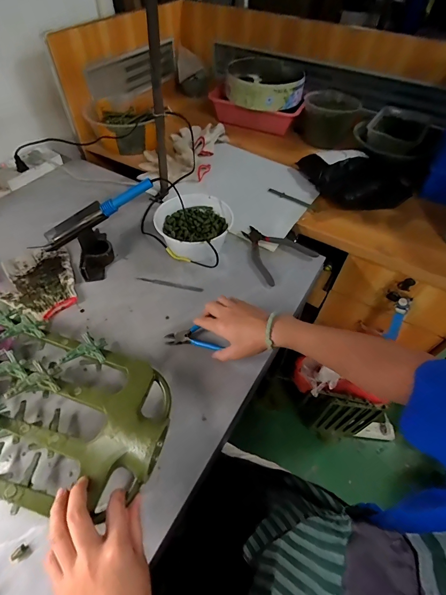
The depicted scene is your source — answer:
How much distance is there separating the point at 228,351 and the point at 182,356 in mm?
87

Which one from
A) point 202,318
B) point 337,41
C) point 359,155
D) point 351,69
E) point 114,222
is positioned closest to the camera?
point 202,318

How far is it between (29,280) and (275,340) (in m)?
0.52

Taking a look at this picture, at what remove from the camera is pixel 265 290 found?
63.2cm

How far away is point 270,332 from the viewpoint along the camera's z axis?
432 millimetres

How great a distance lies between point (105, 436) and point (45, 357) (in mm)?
220

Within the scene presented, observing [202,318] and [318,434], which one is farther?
[318,434]

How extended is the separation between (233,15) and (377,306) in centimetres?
108.6

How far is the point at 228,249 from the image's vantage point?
709mm

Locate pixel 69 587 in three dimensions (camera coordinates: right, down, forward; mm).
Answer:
(-148, 278, 293)

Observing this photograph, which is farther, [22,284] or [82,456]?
[22,284]

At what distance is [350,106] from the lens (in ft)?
3.24

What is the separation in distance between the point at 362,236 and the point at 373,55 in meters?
0.73

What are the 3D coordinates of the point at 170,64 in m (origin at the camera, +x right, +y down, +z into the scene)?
(-0.193, -0.854, 1.118)

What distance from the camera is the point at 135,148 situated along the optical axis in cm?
93.1

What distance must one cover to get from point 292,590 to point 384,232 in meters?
0.72

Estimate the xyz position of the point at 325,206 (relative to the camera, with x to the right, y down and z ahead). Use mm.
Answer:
(264, -234, 787)

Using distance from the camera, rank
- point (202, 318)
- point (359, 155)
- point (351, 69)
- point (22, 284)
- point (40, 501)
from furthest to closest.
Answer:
point (351, 69) → point (359, 155) → point (22, 284) → point (202, 318) → point (40, 501)

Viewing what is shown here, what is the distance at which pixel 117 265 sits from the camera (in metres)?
0.66

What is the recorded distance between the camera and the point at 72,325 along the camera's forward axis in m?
0.57

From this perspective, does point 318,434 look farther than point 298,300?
Yes

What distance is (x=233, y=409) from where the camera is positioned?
473mm

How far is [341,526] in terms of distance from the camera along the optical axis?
0.30 meters
